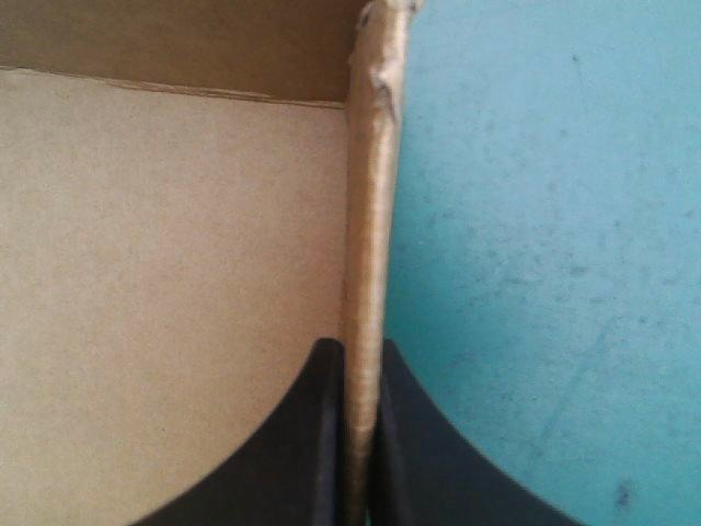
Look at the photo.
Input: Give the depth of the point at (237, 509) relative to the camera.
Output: 6.1 cm from the camera.
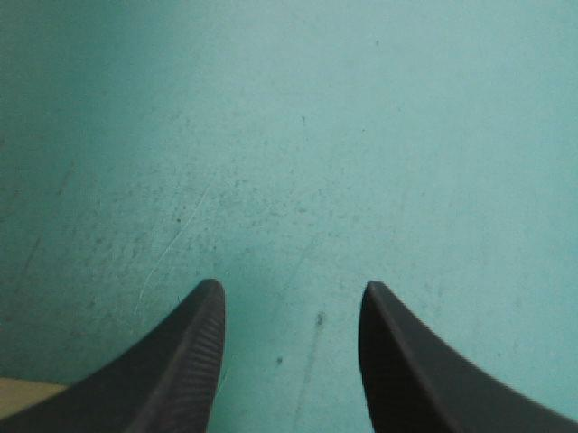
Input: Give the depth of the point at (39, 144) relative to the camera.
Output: 30.2 cm from the camera.
